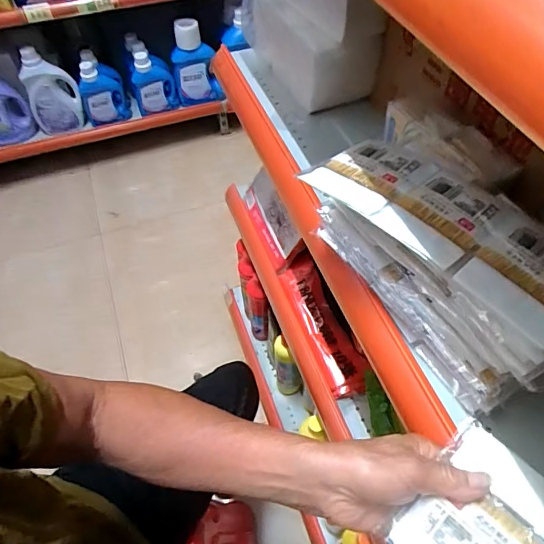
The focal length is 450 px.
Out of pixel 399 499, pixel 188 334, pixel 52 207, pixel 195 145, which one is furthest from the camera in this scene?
pixel 195 145

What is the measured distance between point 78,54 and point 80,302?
0.786 m

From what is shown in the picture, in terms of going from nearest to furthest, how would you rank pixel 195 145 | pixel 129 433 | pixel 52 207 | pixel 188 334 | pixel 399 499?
pixel 399 499 → pixel 129 433 → pixel 188 334 → pixel 52 207 → pixel 195 145

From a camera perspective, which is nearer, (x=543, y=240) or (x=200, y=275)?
(x=543, y=240)

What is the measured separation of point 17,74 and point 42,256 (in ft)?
1.886

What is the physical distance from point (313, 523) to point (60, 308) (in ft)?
3.419

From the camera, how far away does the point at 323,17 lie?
0.545 meters

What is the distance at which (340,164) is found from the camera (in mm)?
374

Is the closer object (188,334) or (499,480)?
(499,480)

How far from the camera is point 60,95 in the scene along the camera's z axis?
4.864 feet

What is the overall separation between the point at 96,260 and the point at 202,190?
444mm

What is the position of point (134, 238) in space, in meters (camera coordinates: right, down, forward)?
(-0.462, -0.114, 1.509)

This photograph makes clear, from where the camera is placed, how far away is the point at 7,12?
1.243 m

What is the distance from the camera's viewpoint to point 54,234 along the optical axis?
60.09 inches

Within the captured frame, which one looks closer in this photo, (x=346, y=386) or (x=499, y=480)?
(x=499, y=480)

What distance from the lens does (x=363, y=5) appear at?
1.699 ft

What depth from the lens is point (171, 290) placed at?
1.441 meters

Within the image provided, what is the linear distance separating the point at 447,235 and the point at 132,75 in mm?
1472

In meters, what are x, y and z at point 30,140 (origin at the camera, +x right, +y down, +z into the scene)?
(-0.834, -0.453, 1.551)

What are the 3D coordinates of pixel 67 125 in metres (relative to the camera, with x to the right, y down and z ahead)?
(-0.708, -0.507, 1.552)

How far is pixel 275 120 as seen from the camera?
0.592 m

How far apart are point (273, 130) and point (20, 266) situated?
4.053 feet

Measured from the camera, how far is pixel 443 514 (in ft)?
0.981
